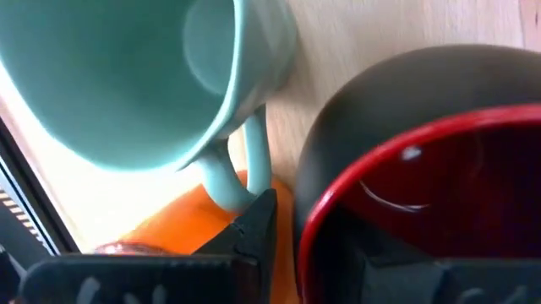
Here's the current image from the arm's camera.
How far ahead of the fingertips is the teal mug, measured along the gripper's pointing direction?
5.0 cm.
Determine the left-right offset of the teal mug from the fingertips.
Left: 7.7 cm.
